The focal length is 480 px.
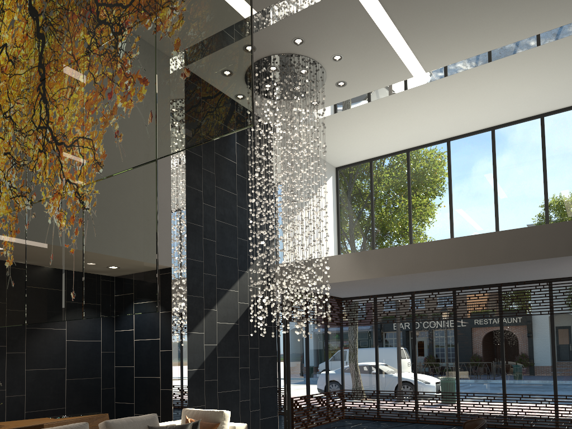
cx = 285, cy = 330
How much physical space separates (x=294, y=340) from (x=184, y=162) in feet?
13.0

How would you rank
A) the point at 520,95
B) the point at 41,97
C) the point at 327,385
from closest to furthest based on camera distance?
the point at 41,97, the point at 520,95, the point at 327,385

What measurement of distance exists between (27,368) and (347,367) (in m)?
6.80

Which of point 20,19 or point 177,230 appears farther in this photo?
point 177,230

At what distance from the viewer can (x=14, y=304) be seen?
231cm

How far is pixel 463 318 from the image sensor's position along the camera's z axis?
976cm

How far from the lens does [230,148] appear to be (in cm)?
823

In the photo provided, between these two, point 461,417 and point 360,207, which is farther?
point 360,207

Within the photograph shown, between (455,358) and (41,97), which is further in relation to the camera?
(455,358)

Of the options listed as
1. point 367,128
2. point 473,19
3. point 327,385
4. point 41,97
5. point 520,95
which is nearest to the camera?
point 41,97

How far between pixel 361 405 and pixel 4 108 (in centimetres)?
942

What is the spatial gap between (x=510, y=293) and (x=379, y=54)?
492 cm

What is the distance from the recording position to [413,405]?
1029 cm

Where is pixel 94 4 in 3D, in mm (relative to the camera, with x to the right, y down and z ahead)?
(-806, -1373, 2028)

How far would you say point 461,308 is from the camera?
972 centimetres

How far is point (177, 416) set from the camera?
6.95m

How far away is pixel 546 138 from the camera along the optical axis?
29.7ft

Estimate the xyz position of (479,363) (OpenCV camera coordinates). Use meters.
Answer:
(3.84, 0.66, 9.56)

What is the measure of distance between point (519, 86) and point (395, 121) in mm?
2158

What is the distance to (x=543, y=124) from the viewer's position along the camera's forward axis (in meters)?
9.05

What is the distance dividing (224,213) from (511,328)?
583cm

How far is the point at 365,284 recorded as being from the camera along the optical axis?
9.06 m

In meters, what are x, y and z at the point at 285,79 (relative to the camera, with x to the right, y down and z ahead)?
(-0.01, -3.76, 7.22)
